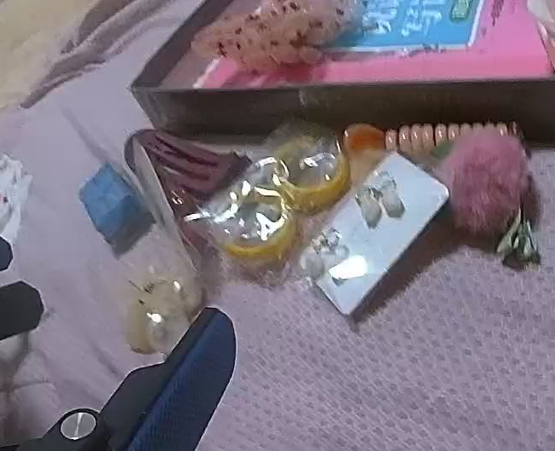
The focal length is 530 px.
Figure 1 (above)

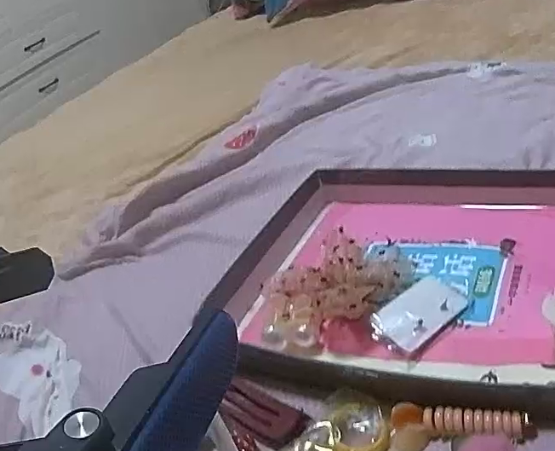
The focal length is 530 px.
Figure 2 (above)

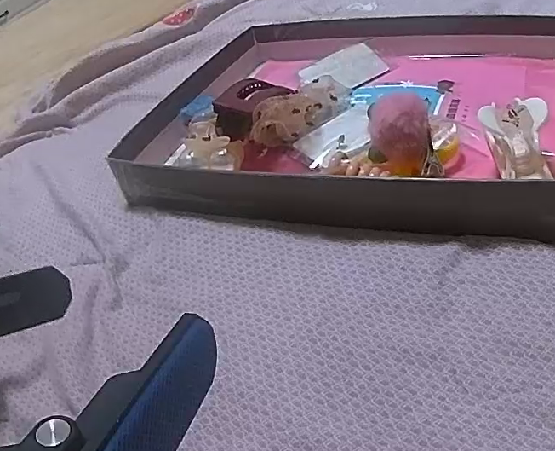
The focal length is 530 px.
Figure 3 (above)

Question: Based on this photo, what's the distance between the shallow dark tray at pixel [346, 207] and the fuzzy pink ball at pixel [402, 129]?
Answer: ~5.1 centimetres

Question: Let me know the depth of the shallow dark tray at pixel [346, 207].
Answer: Approximately 27.5 centimetres.

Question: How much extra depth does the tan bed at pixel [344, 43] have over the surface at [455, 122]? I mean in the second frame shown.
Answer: Close to 47.8 centimetres.

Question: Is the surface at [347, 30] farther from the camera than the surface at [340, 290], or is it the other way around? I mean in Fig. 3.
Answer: The surface at [347, 30], by depth.

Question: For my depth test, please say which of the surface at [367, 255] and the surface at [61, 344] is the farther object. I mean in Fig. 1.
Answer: It's the surface at [61, 344].

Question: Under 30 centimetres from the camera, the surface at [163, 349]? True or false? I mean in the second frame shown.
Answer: false

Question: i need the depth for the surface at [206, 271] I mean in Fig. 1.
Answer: The camera is 25.8 centimetres from the surface at [206, 271].

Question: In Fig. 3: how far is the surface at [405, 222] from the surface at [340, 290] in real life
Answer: roughly 5.0 centimetres

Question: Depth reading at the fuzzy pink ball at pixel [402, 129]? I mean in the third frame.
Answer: It's 27.1 centimetres away.

